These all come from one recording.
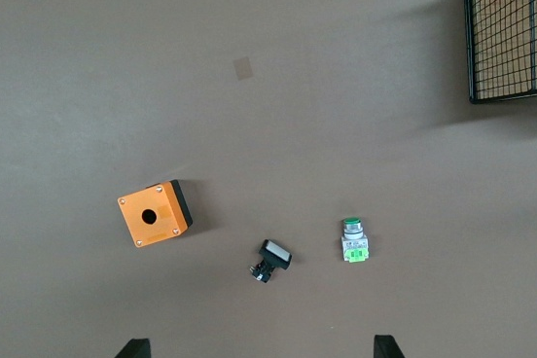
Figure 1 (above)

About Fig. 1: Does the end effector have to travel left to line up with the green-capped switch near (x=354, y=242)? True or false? False.
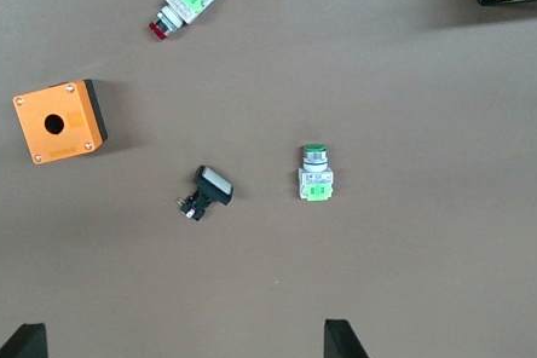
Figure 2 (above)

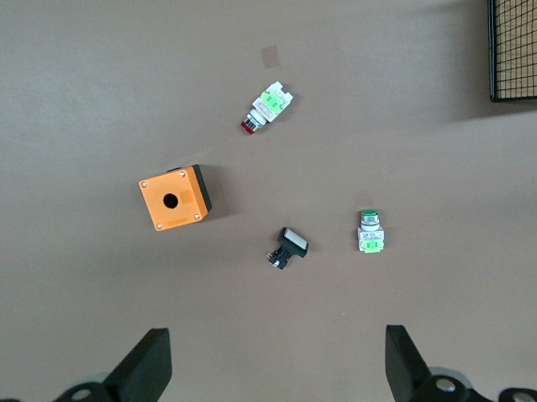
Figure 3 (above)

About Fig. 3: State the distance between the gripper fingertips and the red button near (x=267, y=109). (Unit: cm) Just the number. 41.2
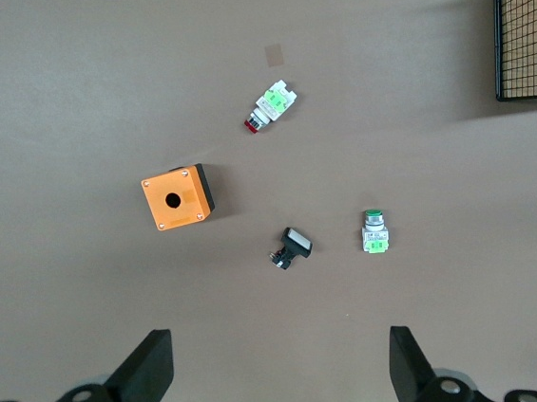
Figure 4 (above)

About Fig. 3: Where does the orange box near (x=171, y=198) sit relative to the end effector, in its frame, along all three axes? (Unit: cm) left 18.1; up 2.7; forward 36.3
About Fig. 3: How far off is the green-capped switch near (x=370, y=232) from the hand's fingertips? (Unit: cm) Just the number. 42.3
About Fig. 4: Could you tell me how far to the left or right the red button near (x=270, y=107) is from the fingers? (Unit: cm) left 4.3
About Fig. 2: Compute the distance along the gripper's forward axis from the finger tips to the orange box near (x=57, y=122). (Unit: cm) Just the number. 35.6
